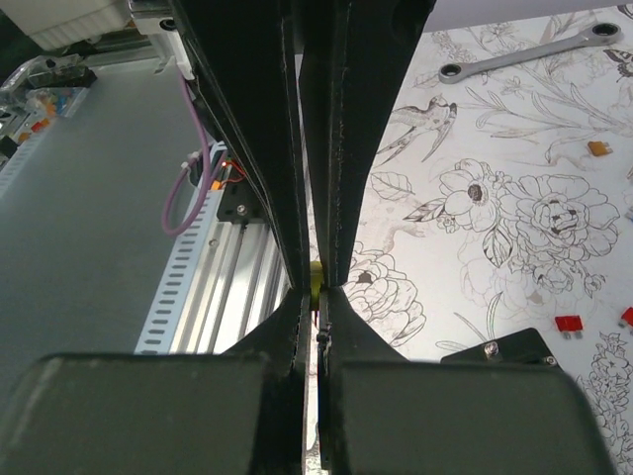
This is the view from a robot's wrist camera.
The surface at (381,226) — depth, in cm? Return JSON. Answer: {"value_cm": 42.1}
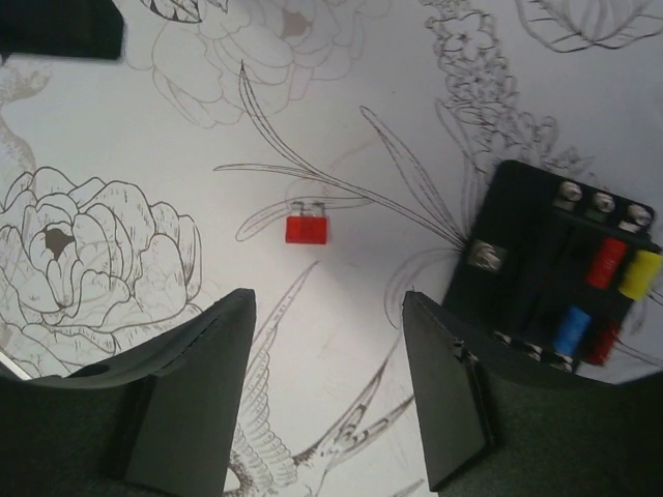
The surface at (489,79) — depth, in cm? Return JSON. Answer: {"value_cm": 17.1}
